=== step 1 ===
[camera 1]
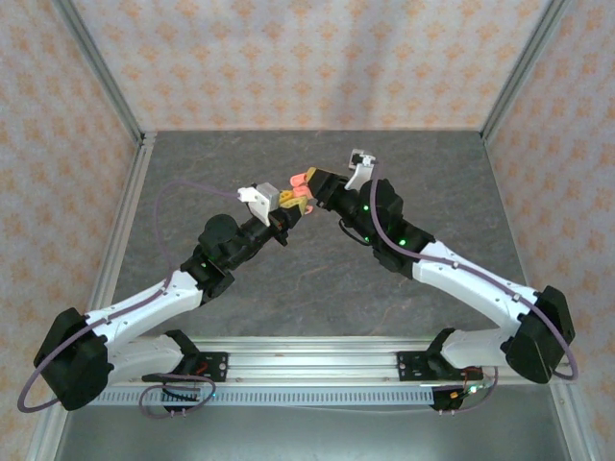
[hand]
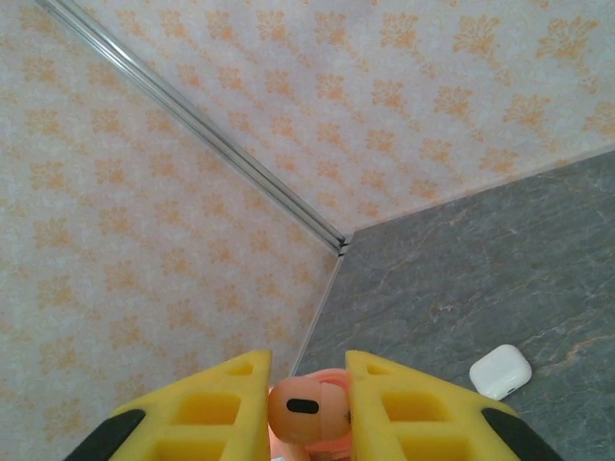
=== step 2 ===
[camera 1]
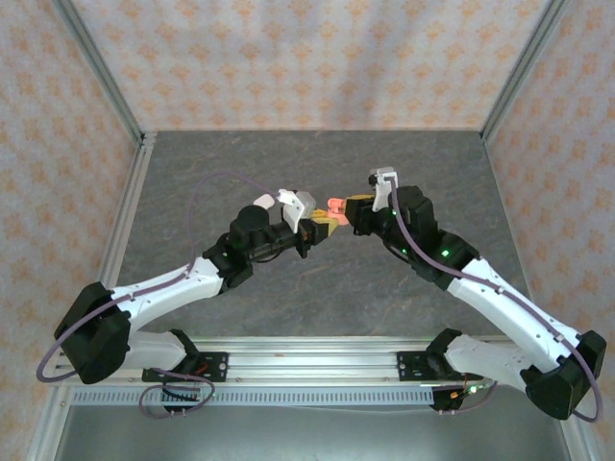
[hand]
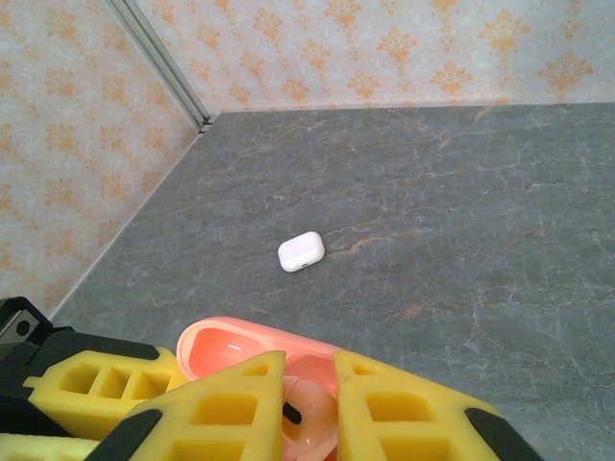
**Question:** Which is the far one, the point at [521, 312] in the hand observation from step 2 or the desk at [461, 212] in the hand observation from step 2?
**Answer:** The desk at [461, 212] in the hand observation from step 2.

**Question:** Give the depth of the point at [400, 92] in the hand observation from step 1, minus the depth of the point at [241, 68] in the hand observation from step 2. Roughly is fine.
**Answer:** -0.17 metres.

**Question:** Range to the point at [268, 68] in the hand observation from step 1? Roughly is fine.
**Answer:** 0.62 metres.

